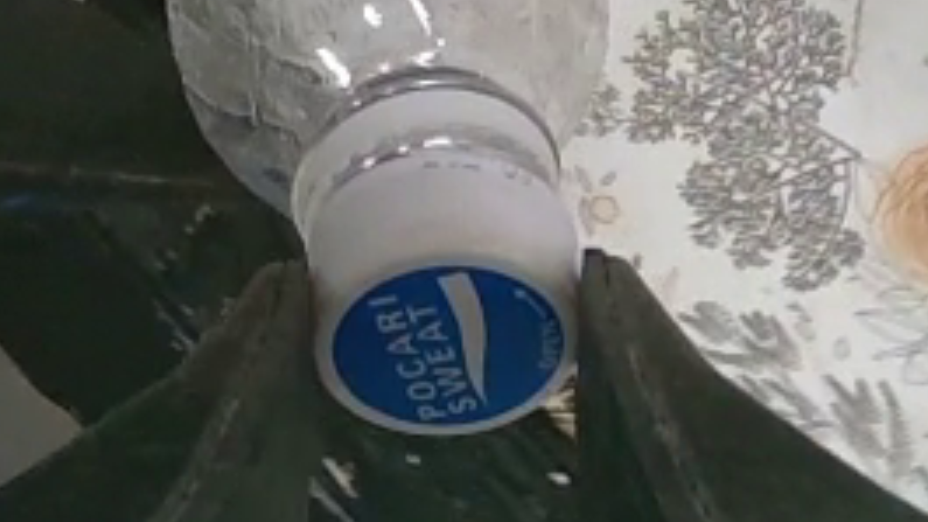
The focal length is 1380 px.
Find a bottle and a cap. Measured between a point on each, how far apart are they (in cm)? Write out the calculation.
Bottle: pixel (386, 54), depth ≈ 16.6 cm
Cap: pixel (442, 239), depth ≈ 14.0 cm
Offset in the image plane ≈ 2.1 cm
Depth offset = 16.6 - 14.0 = 2.6 cm
Total distance = √(offset in the image plane² + depth offset²) = √(2.1² + 2.6²) = 3.3 cm
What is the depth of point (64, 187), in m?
0.184
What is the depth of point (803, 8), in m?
0.346
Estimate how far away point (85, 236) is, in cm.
41.9
